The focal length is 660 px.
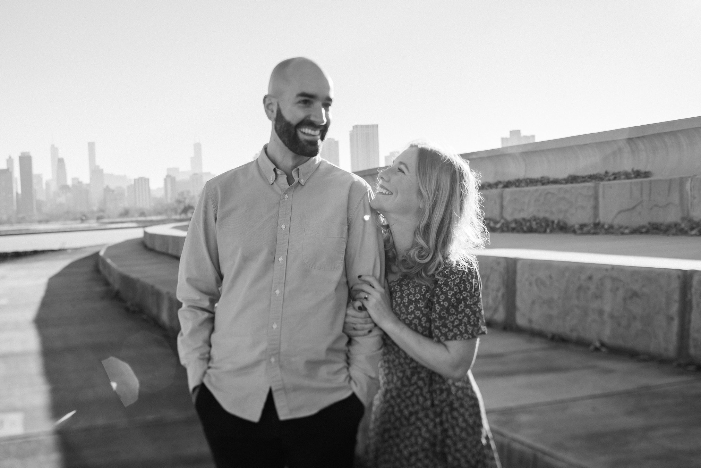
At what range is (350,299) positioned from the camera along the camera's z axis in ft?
7.05

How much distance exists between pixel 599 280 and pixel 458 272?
216 cm

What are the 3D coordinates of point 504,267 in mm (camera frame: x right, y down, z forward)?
(1107, 239, 4747)

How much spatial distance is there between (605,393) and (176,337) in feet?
16.0

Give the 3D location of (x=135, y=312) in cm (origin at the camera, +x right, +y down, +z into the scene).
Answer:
(-290, 106, 891)

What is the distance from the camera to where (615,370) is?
349 centimetres

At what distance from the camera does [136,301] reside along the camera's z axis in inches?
360

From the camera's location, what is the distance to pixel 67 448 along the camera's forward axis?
4005 mm

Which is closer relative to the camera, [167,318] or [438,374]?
[438,374]

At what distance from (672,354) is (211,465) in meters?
2.60

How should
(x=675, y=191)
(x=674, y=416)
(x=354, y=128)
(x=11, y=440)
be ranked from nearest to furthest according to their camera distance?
(x=674, y=416), (x=11, y=440), (x=675, y=191), (x=354, y=128)

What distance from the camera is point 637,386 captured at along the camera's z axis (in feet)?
10.4

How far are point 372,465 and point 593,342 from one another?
2.35m

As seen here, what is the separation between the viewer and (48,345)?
7190 millimetres

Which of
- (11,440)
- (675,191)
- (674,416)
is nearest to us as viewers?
(674,416)

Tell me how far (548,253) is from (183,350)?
3589mm

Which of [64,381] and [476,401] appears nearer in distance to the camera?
[476,401]

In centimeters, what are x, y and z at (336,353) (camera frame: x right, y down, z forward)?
(-4, 37, 203)

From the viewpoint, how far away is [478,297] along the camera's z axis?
213 centimetres

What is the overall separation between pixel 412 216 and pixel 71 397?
13.2 feet

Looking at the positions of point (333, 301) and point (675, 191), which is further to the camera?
point (675, 191)

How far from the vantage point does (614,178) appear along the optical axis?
28.2 feet

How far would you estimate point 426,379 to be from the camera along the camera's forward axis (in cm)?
210
